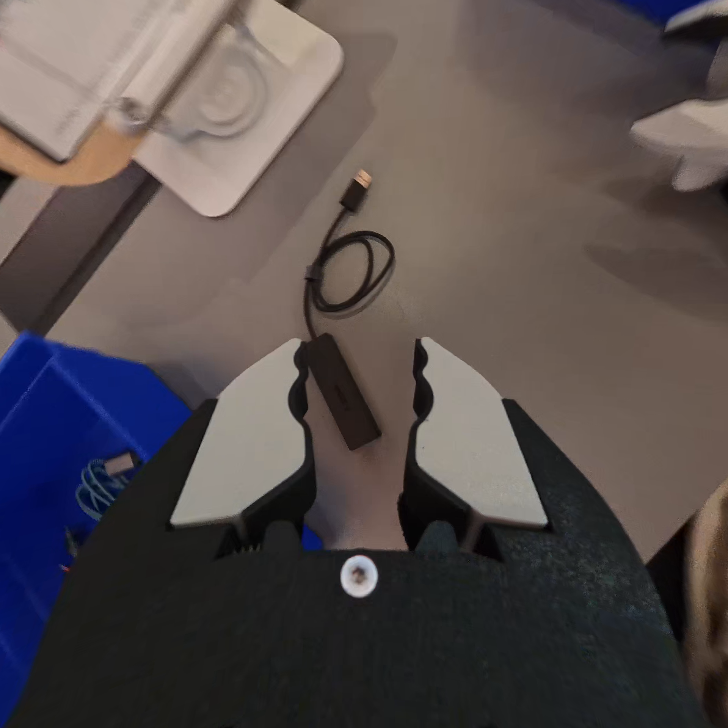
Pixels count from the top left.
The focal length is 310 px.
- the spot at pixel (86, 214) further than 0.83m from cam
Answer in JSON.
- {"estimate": false}
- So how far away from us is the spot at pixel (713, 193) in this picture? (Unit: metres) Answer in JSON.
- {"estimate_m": 0.25}
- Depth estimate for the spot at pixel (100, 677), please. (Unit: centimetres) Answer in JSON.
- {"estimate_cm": 4}
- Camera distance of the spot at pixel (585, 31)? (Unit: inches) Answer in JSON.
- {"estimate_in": 11}
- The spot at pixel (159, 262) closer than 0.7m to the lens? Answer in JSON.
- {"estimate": true}
